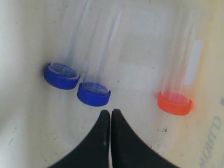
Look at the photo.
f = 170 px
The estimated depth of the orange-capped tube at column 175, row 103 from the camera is 17.8 cm.
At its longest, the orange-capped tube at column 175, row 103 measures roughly 10.5 cm.
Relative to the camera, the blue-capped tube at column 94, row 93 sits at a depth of 16.8 cm.
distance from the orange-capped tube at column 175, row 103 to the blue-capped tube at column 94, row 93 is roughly 8.4 cm
